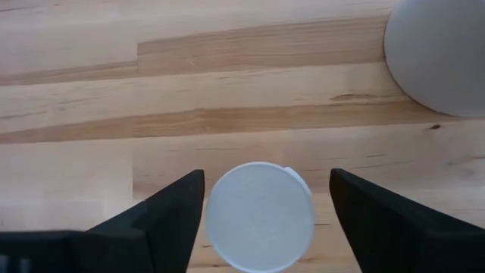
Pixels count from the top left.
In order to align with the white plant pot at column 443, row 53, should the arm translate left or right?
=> right
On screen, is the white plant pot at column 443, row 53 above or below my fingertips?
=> above
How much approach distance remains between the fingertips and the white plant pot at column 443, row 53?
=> 91 millimetres
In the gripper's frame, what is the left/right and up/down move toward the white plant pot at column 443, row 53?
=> right 132 millimetres and up 50 millimetres
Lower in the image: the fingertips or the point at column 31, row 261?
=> the point at column 31, row 261
